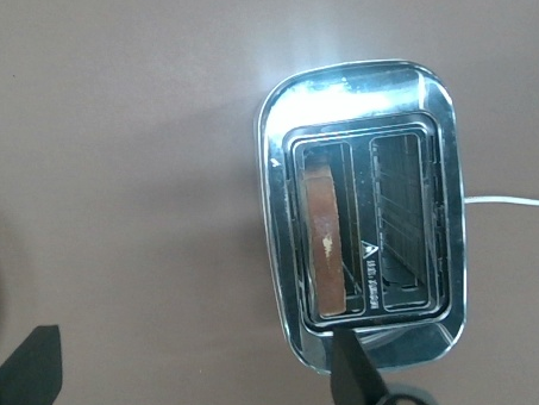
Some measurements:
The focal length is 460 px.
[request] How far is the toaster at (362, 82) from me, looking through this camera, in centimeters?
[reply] 34.7 cm
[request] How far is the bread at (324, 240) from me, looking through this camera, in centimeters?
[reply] 32.0 cm
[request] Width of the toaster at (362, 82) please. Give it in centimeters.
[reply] 15.7 cm
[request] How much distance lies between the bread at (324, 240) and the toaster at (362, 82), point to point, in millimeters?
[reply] 122 mm
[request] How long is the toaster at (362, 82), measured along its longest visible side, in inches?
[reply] 9.7 in
